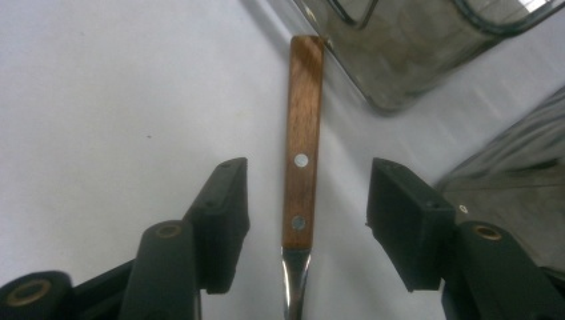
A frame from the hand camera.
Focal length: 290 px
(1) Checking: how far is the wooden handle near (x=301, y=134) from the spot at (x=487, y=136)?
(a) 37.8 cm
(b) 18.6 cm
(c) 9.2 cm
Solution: c
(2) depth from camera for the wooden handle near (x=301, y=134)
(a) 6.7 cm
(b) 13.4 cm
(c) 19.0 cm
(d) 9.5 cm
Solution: b
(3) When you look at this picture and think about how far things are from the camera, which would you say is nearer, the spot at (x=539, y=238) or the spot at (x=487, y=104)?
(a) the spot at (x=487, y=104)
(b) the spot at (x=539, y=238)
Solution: b
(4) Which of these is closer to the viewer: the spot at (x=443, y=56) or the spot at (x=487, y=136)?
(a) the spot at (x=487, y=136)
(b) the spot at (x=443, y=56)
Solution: b
